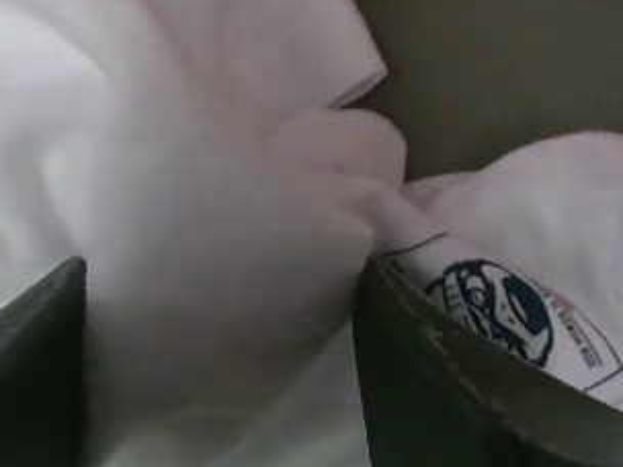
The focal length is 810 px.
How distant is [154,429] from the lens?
0.441 feet

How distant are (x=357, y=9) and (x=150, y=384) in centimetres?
9.8

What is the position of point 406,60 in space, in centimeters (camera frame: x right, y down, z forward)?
(2.1, -3.9, 17.8)

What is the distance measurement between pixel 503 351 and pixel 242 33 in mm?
90

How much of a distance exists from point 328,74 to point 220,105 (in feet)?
0.141

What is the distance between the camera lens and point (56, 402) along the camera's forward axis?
0.115 m

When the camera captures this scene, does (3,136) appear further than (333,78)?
No

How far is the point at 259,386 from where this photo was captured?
0.138m

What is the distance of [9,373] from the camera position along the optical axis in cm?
9.1

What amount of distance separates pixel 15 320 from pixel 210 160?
1.48 inches

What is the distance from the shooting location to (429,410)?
0.099 metres

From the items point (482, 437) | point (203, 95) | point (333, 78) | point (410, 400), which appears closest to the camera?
point (482, 437)

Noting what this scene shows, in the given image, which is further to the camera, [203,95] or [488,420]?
[203,95]

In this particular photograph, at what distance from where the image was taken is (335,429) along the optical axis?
0.142 meters

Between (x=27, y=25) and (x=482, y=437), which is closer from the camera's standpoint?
(x=482, y=437)

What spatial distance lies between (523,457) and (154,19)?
94 mm

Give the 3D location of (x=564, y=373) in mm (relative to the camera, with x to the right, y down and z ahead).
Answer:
(41, 23, 138)

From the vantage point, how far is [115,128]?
0.402 feet

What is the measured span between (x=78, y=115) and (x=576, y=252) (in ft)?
0.292

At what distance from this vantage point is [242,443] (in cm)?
14.1

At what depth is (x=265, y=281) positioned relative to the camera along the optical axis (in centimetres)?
13.0

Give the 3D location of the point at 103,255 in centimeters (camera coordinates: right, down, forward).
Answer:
(-3.2, 0.3, 12.2)

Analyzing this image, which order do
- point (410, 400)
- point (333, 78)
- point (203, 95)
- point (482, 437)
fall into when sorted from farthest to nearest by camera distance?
point (333, 78) → point (203, 95) → point (410, 400) → point (482, 437)
